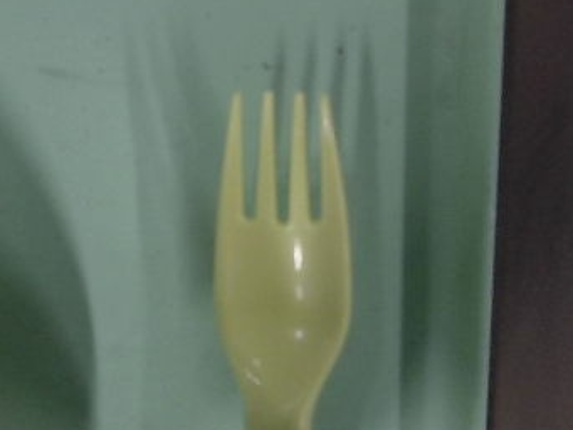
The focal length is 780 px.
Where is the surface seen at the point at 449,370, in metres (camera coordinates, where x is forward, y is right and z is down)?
(0.170, 0.035, 0.033)

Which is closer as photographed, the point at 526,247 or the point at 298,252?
the point at 298,252

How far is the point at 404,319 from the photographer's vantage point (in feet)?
0.553

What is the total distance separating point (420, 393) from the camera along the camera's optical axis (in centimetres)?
17.2

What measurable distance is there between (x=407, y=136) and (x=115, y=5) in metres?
0.063

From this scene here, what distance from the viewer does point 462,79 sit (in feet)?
0.512

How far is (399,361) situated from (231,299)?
43 millimetres

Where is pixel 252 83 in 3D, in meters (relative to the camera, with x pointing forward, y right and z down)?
(0.154, -0.007, -0.026)

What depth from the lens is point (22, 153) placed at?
152mm

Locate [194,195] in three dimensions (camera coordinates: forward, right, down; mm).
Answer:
(158, -19, -4)

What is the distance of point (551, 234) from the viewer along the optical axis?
6.67 inches

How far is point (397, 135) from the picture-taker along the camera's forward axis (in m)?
0.160

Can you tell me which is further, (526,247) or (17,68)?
(526,247)

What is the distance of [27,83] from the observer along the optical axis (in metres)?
0.149

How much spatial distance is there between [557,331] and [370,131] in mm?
61

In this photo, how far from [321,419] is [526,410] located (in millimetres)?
45

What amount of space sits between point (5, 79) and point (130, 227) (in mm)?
38

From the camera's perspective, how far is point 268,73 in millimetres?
154

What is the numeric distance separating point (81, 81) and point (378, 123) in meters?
0.060

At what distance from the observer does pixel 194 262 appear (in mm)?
161
